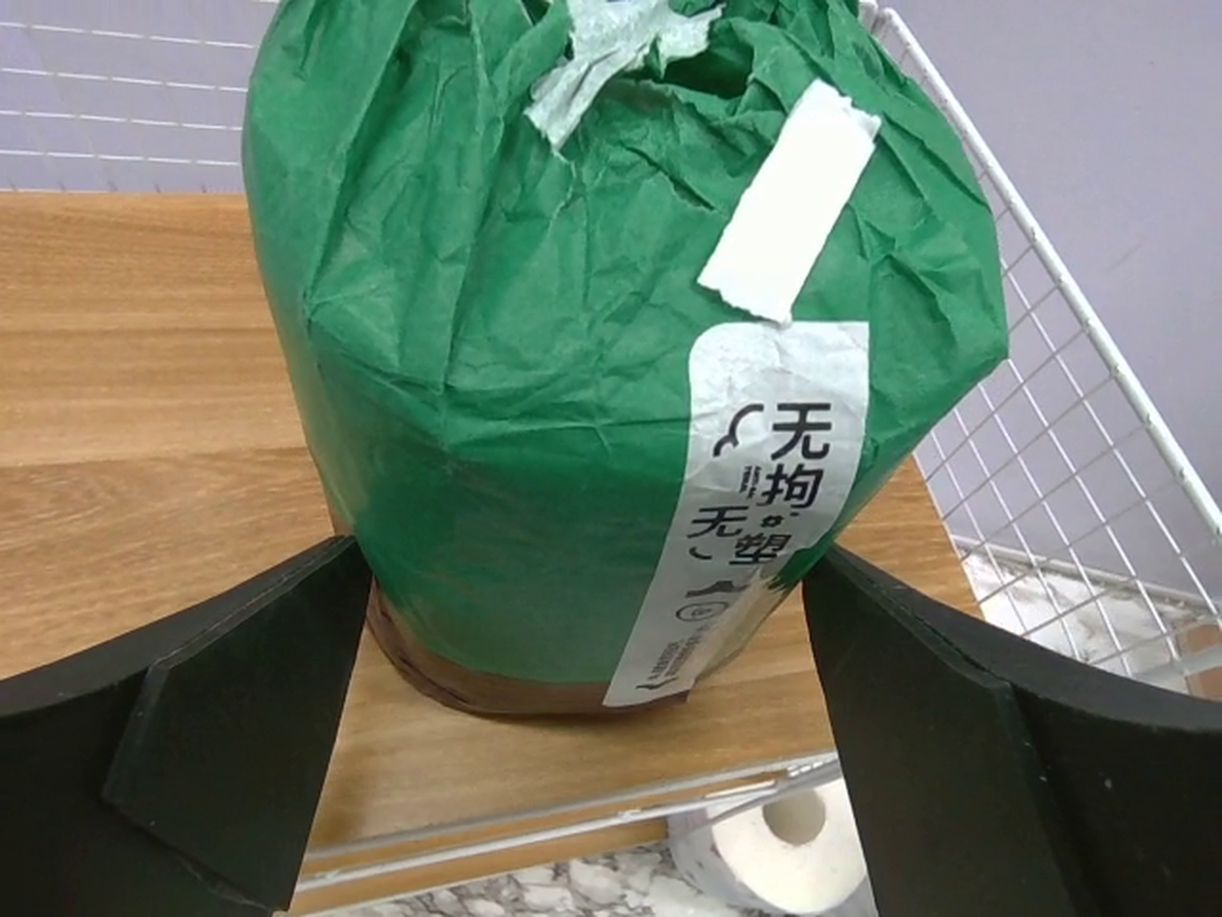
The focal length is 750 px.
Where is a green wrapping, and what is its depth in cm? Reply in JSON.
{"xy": [489, 304], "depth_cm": 7.3}
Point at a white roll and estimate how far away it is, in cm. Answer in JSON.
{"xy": [783, 858], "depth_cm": 44.3}
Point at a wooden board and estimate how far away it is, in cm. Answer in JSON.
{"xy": [159, 482], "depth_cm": 18.1}
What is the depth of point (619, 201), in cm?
7.6
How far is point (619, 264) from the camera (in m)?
0.074
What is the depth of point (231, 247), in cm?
22.1
